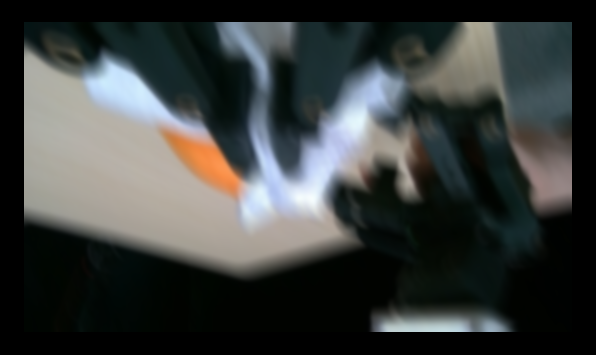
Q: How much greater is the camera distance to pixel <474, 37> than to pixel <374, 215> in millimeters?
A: About 44 millimeters.
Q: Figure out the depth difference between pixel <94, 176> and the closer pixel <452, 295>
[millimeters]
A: About 205 millimeters.
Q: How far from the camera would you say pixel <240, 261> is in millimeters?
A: About 633 millimeters.
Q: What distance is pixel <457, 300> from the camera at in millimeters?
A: About 135 millimeters.
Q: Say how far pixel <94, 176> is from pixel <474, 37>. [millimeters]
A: About 420 millimeters.
